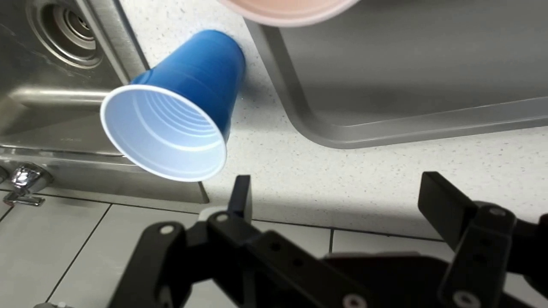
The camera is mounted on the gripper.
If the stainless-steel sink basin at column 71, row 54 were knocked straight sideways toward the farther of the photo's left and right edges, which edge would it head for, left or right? Right.
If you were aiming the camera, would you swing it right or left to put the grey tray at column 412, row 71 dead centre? Right.
